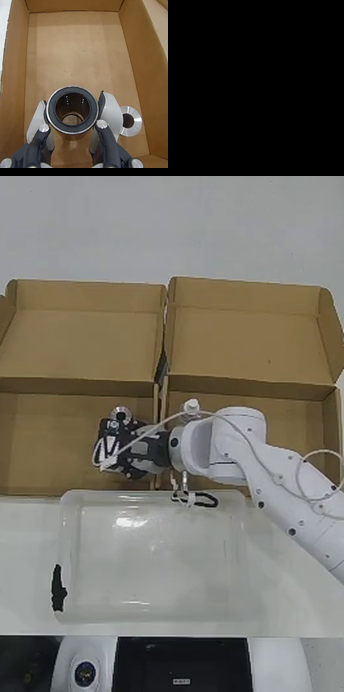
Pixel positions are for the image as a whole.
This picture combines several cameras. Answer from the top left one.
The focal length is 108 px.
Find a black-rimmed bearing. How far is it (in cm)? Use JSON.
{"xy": [72, 128], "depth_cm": 10.0}
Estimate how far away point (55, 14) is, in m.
0.231
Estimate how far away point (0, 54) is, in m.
0.210
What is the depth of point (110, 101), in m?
0.106
